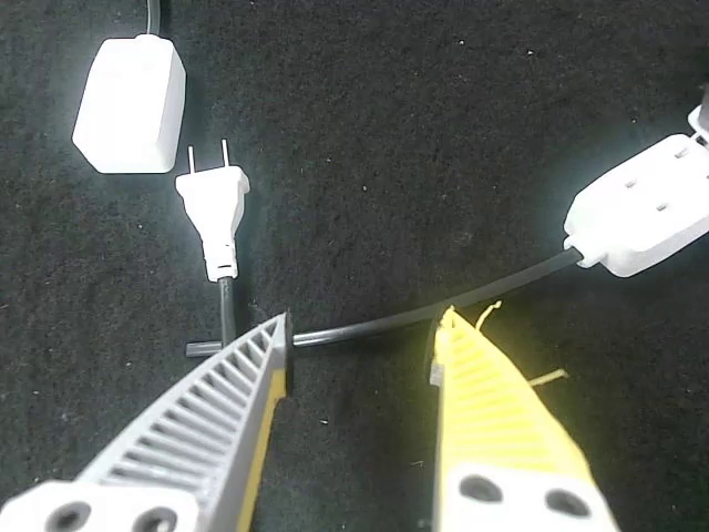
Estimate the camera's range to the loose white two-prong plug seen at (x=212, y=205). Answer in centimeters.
It's roughly 17.9 cm from the lens.

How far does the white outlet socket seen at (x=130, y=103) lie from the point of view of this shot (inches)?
Its depth is about 7.4 in.

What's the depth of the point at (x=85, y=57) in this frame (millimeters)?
227 mm from the camera.

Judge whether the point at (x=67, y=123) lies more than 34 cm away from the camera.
Nope.

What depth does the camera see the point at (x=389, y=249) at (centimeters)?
18.4 cm, roughly.

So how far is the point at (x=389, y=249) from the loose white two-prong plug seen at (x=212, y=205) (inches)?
About 2.6 in.

